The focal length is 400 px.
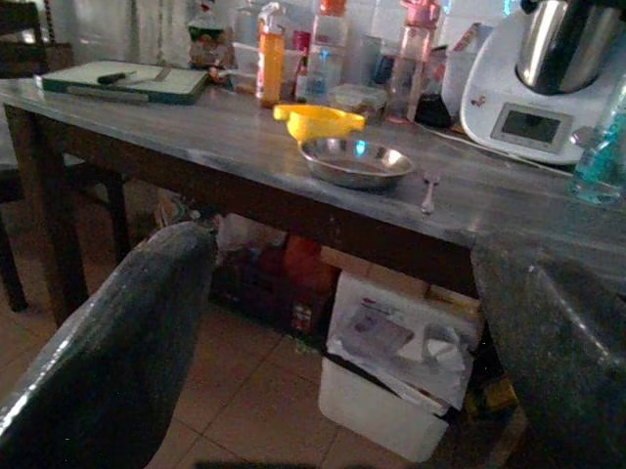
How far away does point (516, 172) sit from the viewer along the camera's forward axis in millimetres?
682

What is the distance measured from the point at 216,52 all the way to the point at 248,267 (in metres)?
0.636

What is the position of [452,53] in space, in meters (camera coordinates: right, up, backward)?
(0.331, 0.409, -0.925)

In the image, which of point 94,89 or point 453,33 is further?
point 453,33

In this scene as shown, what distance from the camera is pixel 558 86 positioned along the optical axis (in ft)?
2.392

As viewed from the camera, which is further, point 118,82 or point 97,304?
point 118,82

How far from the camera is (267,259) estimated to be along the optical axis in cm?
122.6

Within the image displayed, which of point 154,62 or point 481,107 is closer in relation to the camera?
point 481,107

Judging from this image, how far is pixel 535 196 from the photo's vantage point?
1.879 ft

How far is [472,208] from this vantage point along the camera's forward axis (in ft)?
1.609

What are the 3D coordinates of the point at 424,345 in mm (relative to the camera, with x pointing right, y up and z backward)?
(256, -270, -896)

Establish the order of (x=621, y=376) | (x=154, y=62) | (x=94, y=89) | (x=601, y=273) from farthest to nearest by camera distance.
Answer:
(x=154, y=62), (x=94, y=89), (x=601, y=273), (x=621, y=376)

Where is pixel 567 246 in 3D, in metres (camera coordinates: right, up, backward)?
(0.280, -0.022, -0.428)

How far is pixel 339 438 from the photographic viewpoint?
0.959 meters

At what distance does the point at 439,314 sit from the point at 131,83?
868 millimetres

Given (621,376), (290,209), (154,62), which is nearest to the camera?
(621,376)

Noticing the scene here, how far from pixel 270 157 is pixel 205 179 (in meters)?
0.103

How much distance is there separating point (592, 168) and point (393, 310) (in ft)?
1.844

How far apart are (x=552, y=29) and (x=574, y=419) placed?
840 mm

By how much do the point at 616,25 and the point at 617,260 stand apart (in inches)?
20.26

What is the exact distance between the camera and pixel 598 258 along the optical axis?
414 millimetres

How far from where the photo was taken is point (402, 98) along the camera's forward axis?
35.86 inches

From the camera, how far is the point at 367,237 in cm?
50.3
